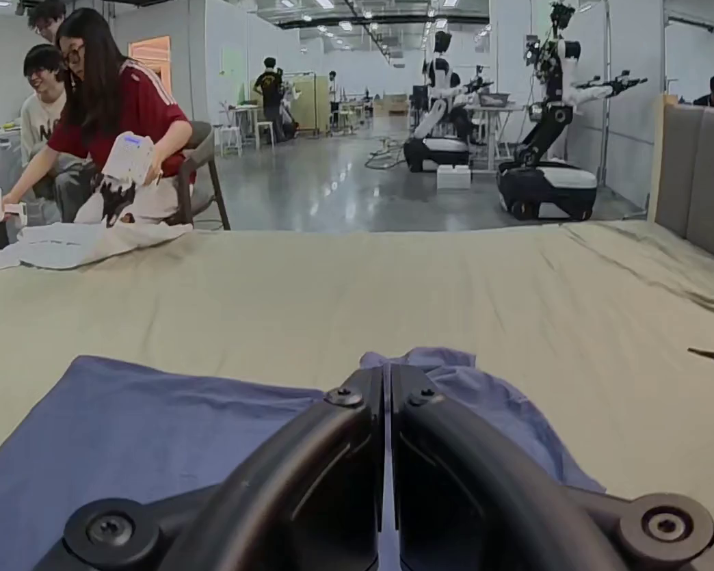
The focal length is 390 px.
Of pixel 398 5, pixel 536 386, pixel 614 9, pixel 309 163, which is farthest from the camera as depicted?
pixel 398 5

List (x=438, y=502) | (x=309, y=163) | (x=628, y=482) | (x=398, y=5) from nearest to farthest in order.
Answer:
(x=438, y=502) → (x=628, y=482) → (x=309, y=163) → (x=398, y=5)

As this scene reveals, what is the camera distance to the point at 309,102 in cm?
668.5

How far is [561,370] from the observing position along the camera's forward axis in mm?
475

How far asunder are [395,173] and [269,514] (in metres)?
4.258

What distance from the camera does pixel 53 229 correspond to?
1054mm

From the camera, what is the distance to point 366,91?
6770 millimetres

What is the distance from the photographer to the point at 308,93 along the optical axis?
260.09 inches

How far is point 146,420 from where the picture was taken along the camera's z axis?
0.431m

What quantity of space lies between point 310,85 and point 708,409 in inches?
292.40

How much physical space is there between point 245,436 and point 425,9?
802.6 centimetres

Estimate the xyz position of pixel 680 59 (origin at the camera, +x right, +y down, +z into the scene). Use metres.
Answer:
(6.707, -4.310, 5.121)

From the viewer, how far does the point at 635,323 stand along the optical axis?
0.534 m

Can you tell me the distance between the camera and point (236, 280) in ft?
2.576

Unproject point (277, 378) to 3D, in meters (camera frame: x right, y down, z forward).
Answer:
(-0.107, 0.127, 0.515)

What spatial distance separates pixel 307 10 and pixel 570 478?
8.337 metres

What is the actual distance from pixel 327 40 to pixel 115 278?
7428 mm

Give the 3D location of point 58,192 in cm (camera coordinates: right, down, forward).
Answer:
(-143.0, -35.0, 147.3)

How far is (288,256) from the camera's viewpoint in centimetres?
89.7

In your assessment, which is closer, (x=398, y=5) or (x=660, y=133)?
(x=660, y=133)

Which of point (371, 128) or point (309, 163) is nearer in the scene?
point (309, 163)

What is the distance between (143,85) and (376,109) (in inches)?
243.05

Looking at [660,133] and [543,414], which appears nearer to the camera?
[543,414]
